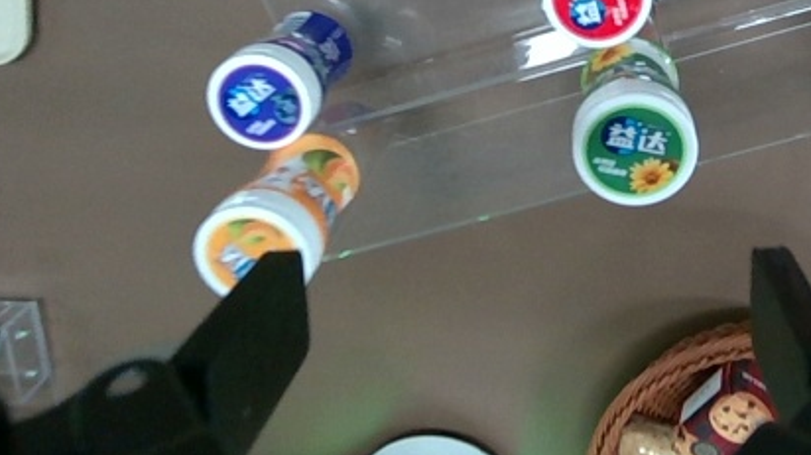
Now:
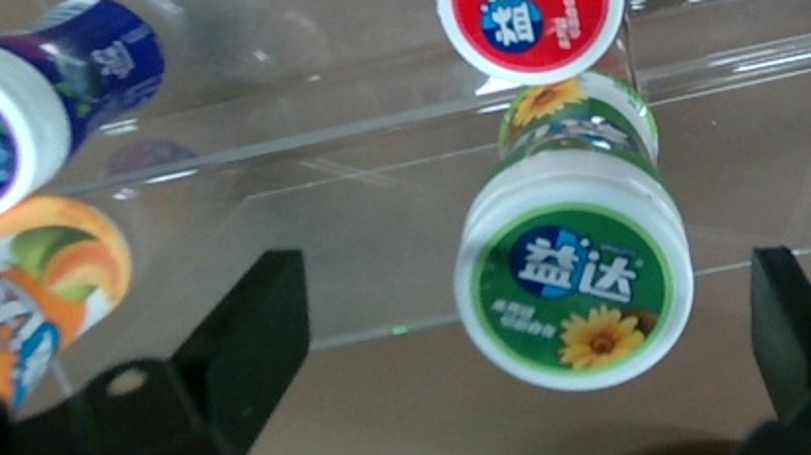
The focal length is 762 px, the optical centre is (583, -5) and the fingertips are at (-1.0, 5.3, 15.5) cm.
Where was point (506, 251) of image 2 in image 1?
[599, 131]
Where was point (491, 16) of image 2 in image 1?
[575, 9]
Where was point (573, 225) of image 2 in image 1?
[633, 115]
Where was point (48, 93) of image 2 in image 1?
[309, 70]
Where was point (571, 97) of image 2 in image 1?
[625, 53]
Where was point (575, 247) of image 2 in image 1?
[635, 127]
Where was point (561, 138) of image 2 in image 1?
[622, 74]
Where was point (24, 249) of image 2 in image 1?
[310, 161]
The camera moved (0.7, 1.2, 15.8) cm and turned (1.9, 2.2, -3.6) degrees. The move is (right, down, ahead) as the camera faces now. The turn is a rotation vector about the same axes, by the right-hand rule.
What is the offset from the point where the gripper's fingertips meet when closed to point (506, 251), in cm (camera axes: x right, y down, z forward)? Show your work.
Same point in image 1: (599, 131)
Lens distortion: small
Without the rotation = (599, 131) rotated by (-1.9, -2.2, 3.6) degrees = (560, 157)
Shift in y = 157 - 251 = -94 px
Pixels from centre = 157 - (-5) = 162 px
Depth = (focal length * move down - pixels from centre * move ahead) / shift = (762 * 1.2 - 162 * 15.8) / (-94) = (914.4 - 2559.6) / (-94) = -1645.2 / (-94) = 17.5 cm
Right of the camera = (x - centre x) * depth / focal length = (506 - 583) * 17.5 / 762 = -1.8 cm
Down from the camera = (y - centre y) * depth / focal length = (251 - (-5)) * 17.5 / 762 = 5.9 cm
From the fingertips = (right, down, depth) - fingertips = (-1.8, 5.9, 17.5) - (-1.0, 5.3, 15.5) = (-0.8, 0.6, 2.0) cm
Would closing now pinch that exact spot? no
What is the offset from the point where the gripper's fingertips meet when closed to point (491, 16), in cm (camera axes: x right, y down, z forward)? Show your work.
Same point in image 1: (575, 9)
Lens distortion: small
Without the rotation = (575, 9) rotated by (-1.9, -2.2, 3.6) degrees = (544, 33)
Shift in x = 544 - 491 = 53 px
Pixels from centre = 544 - 583 = -39 px
Depth = (focal length * move right - pixels from centre * move ahead) / shift = (762 * 0.7 - (-39) * 15.8) / 53 = (533.4 - (-616.2)) / 53 = 1149.6 / 53 = 21.7 cm
Right of the camera = (x - centre x) * depth / focal length = (491 - 583) * 21.7 / 762 = -2.6 cm
Down from the camera = (y - centre y) * depth / focal length = (16 - (-5)) * 21.7 / 762 = 0.6 cm
From the fingertips = (right, down, depth) - fingertips = (-2.6, 0.6, 21.7) - (-1.0, 5.3, 15.5) = (-1.6, -4.7, 6.2) cm
Would closing now pinch that exact spot? no
